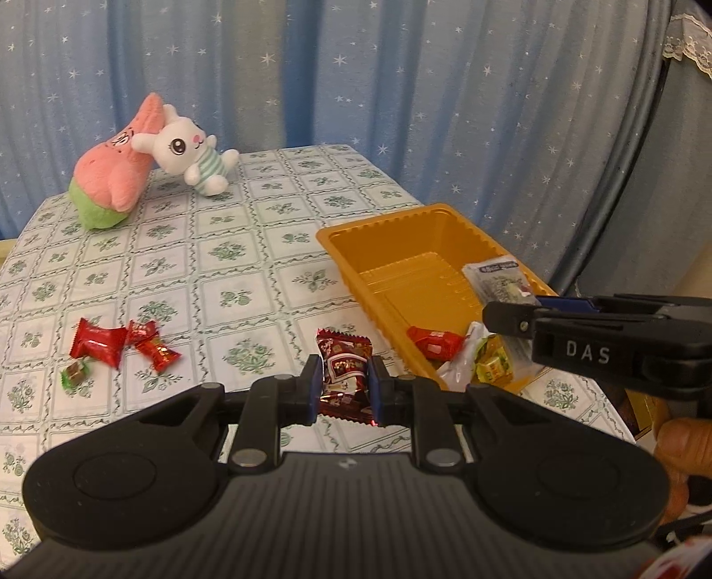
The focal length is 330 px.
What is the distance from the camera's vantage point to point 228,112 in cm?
71.6

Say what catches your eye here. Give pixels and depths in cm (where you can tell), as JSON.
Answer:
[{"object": "table", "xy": [249, 249], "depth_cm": 44.7}, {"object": "orange tray", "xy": [388, 231], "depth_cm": 43.3}, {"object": "red candy", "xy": [434, 343], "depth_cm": 32.9}, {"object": "clear packet", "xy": [498, 281]}, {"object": "pink plush", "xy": [113, 187], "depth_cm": 39.5}, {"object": "dark red snack packet", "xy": [345, 373], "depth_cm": 14.0}]

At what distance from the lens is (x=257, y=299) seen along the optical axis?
387 mm

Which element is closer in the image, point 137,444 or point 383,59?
point 137,444

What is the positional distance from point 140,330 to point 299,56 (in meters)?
0.716

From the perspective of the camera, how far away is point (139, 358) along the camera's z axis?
30.4 centimetres

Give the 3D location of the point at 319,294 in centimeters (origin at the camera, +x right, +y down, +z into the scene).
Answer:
(-3.4, 1.4, 40.3)

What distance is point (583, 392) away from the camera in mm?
314

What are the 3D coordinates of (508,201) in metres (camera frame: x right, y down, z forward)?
(0.594, -0.298, 1.101)

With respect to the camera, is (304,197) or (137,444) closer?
(137,444)

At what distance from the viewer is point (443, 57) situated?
0.692 m

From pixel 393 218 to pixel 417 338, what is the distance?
0.168 metres

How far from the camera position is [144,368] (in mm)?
297

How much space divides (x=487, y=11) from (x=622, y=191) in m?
0.780

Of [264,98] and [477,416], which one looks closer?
[477,416]

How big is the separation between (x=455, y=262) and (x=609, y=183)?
3.159 ft

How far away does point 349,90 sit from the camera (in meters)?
0.738

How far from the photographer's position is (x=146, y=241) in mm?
445
